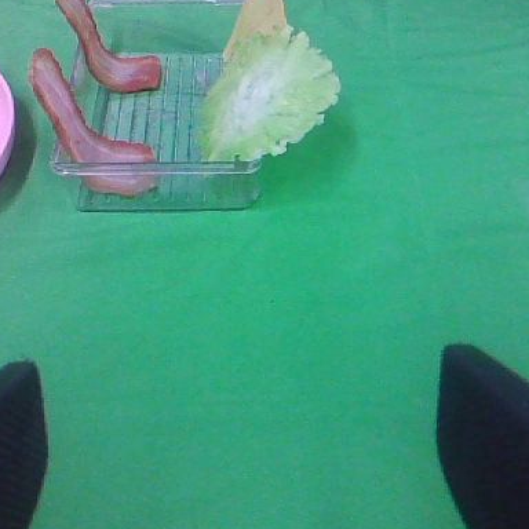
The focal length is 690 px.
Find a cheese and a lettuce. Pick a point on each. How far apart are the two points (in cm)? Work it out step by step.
Cheese: at (263, 11), depth ≈ 49.2 cm
Lettuce: at (276, 87), depth ≈ 45.1 cm
Offset in the image plane ≈ 6.2 cm
Depth offset = 49.2 - 45.1 = 4.1 cm
Straight-line distance = sqrt(offset in the image plane^2 + depth offset^2) = sqrt(6.2^2 + 4.1^2) = 7.4 cm
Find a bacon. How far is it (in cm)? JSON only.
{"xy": [135, 73], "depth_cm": 53.6}
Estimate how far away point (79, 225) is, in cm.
45.2
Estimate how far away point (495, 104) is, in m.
0.523
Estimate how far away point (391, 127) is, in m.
0.508
